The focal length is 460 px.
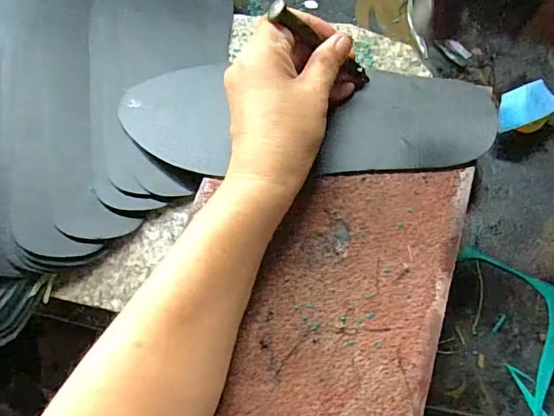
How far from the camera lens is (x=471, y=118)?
0.310 meters

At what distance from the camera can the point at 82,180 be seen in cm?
35.2

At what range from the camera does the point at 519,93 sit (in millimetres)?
327

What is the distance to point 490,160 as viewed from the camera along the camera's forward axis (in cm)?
34.3

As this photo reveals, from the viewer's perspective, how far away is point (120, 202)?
13.83 inches

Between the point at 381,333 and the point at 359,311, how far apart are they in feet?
0.060

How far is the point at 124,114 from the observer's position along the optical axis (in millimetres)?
369

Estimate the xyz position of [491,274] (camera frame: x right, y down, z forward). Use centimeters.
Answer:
(14.8, 4.6, 30.9)

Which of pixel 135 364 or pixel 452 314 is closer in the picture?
pixel 135 364

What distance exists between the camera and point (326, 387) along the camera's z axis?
267 mm

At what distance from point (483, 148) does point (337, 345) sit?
0.161m

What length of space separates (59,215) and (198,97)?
0.451 ft

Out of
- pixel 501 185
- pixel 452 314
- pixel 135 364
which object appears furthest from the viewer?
pixel 501 185

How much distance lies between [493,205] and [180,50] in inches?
11.27

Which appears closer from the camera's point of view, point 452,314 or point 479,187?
point 452,314

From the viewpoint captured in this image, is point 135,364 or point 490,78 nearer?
point 135,364

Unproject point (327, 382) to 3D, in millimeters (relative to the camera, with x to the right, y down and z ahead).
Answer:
(30, 103, 268)

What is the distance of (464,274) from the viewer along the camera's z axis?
312 mm

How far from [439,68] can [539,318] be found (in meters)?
0.214

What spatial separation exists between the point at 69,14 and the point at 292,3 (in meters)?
0.197

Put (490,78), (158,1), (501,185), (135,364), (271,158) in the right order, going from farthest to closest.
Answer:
(158,1)
(490,78)
(501,185)
(271,158)
(135,364)

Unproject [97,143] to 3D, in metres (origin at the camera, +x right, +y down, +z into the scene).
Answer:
(-0.138, -0.050, 0.363)

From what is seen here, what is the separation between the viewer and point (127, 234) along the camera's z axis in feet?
1.155
